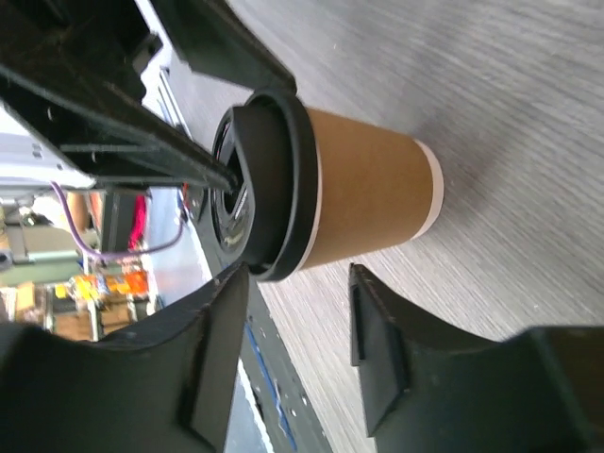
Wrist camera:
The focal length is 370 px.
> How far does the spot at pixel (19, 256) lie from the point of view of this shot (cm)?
About 93.4 cm from the camera.
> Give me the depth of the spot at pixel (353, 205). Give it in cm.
Roughly 15.1 cm from the viewpoint.
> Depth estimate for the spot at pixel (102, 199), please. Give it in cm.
97.3 cm, roughly.
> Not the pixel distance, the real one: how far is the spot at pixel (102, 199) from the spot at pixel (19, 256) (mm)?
I get 246 mm.
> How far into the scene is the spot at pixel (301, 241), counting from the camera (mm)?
142 mm.
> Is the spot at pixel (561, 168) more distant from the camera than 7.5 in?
No.
